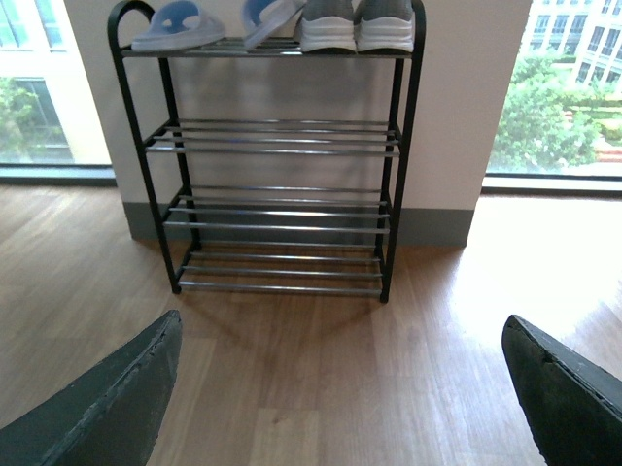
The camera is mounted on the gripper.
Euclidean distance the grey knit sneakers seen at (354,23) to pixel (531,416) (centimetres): 60.9
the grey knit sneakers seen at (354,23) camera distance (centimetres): 57.7
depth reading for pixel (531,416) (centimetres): 8.9
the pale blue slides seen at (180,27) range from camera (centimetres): 62.5
